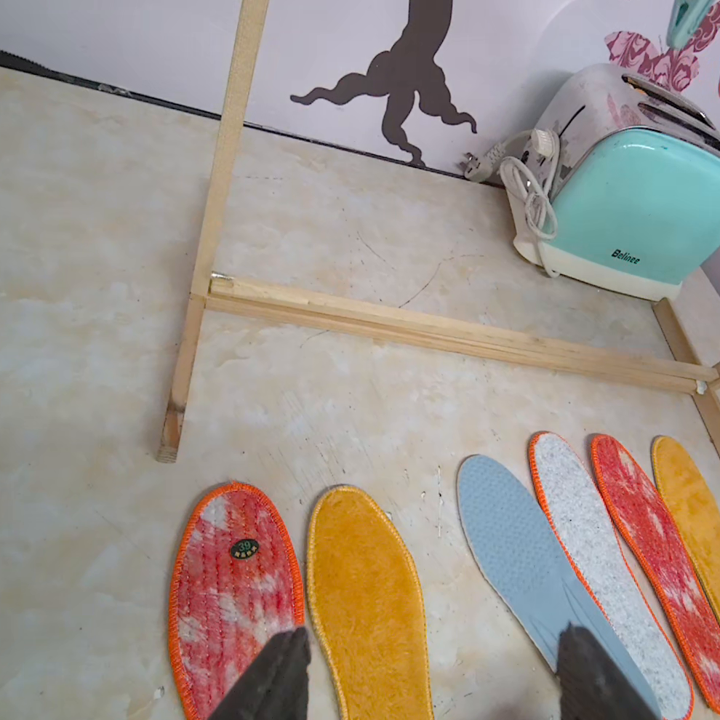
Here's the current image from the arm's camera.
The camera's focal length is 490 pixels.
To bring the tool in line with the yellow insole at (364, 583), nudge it left.
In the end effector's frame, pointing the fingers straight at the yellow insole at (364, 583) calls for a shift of 0.04m to the left and 0.18m down.
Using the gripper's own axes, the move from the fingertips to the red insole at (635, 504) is 0.21m to the right, 0.23m down and 0.32m forward.
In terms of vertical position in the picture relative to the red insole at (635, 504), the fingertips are further down.
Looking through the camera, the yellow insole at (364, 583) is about 0.34m away.
